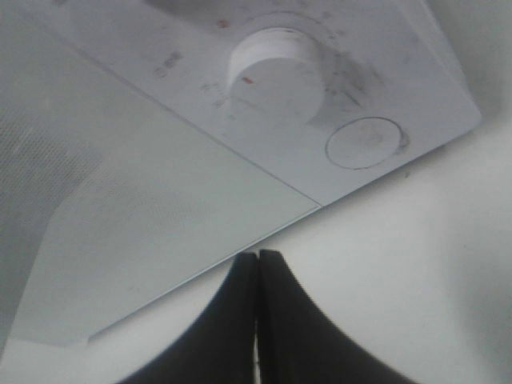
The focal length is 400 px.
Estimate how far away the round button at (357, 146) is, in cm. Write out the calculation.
Actual size: about 3.5 cm
Edge pixels: (330, 160), (398, 126)
Apparent size = sqrt((398 - 330)^2 + (160 - 126)^2) = 76 px
Distance from the camera = focal length * actual size / apparent size = 400 * 3.5 / 76 = 18.4 cm
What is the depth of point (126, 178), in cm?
21.2
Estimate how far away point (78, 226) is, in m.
0.249
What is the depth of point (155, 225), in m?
0.248
